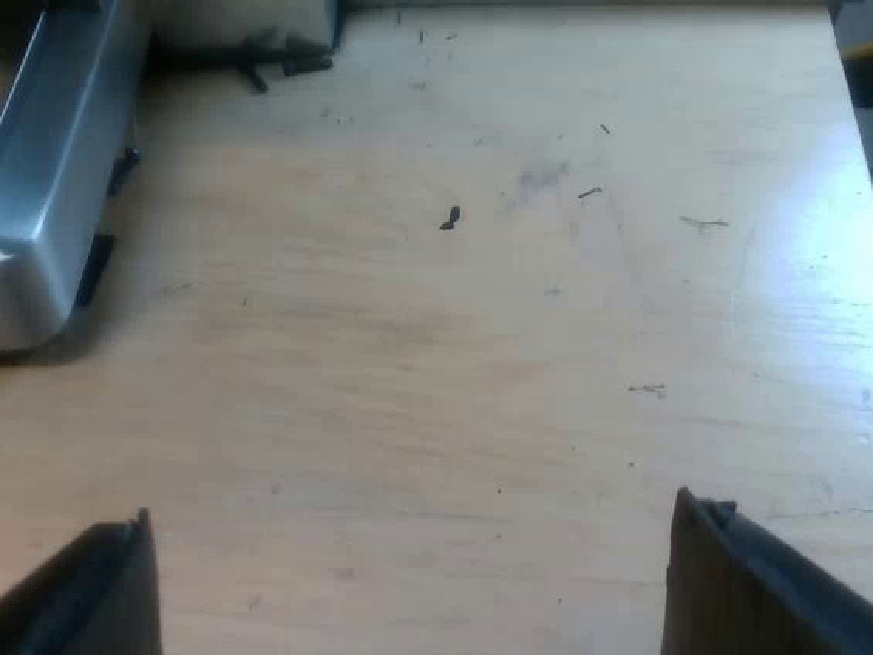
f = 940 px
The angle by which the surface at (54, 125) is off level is 11°.
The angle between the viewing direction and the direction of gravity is 37°.
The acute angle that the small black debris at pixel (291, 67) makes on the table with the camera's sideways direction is 8°.
